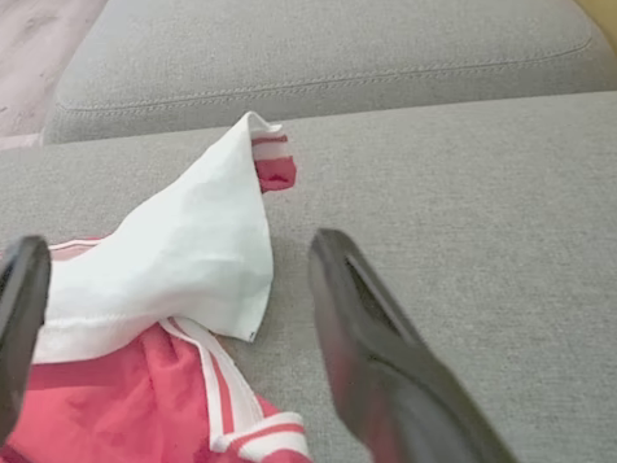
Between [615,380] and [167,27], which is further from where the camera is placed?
[167,27]

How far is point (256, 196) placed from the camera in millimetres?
265

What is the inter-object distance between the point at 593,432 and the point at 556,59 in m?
0.445

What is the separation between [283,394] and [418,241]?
108mm

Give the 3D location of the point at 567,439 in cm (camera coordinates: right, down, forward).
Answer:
(8.4, 6.9, 23.8)

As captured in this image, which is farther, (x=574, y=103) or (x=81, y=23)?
(x=81, y=23)

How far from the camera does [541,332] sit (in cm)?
27.4

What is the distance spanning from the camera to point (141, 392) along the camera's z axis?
241 millimetres

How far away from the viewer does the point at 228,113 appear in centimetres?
60.0

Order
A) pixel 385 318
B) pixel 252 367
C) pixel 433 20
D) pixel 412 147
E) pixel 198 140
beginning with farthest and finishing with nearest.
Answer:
pixel 433 20
pixel 198 140
pixel 412 147
pixel 252 367
pixel 385 318

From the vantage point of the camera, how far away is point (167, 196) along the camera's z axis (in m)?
0.265

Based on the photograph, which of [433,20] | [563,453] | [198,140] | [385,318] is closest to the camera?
[385,318]

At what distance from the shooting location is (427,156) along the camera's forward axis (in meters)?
0.390

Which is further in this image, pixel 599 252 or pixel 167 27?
pixel 167 27

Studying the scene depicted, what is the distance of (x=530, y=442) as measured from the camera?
237mm

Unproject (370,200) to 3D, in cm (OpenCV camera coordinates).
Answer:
(3.1, -1.7, 35.1)

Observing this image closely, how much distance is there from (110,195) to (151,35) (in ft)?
1.143

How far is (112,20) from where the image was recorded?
73.9 cm

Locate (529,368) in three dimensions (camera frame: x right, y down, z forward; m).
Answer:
(0.080, 0.051, 0.261)

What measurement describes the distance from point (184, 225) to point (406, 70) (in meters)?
0.392

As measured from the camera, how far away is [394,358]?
8.4cm

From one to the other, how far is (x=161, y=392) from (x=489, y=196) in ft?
0.662

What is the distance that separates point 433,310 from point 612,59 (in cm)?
44.8
